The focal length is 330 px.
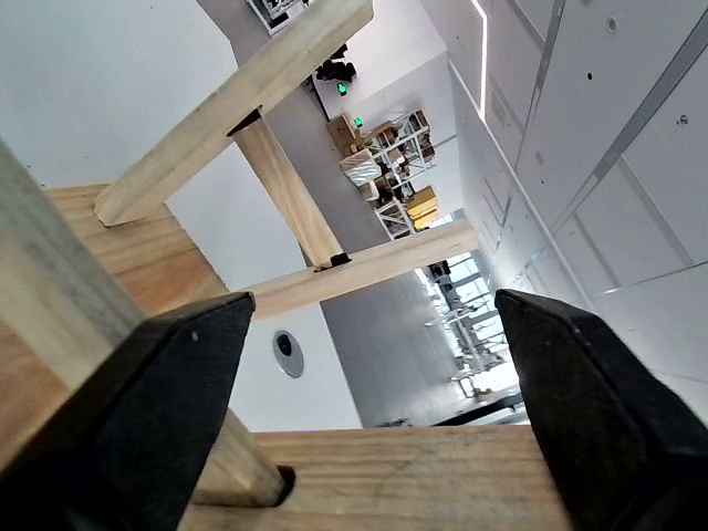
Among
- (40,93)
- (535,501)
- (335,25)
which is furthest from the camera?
(40,93)

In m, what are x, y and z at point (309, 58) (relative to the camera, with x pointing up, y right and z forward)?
(0.121, -0.028, 0.181)

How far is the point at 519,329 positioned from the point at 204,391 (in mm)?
78

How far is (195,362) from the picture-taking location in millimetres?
70

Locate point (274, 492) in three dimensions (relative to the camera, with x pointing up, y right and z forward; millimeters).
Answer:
(-58, -24, 92)

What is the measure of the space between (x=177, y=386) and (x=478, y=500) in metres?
0.073

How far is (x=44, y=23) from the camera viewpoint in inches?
10.58

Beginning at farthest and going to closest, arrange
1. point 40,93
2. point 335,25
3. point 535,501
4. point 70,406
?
1. point 40,93
2. point 335,25
3. point 535,501
4. point 70,406

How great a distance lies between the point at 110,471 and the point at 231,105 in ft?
0.610

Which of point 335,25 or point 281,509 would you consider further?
point 335,25

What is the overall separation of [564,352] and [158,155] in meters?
0.228

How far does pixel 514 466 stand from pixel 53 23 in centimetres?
44.8

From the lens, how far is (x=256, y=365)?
1.068 feet

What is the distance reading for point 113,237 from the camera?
0.231 metres

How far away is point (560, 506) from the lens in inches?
2.79

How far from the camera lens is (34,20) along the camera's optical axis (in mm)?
260

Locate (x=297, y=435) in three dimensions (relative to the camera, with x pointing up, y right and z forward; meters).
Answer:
(-0.051, -0.022, 0.112)

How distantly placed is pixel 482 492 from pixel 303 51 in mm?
204

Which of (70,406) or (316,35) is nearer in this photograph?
(70,406)

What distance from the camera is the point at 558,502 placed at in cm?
7.2

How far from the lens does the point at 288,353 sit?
0.391 metres

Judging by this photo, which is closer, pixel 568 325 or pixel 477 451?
pixel 568 325

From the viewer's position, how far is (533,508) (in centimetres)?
7.4
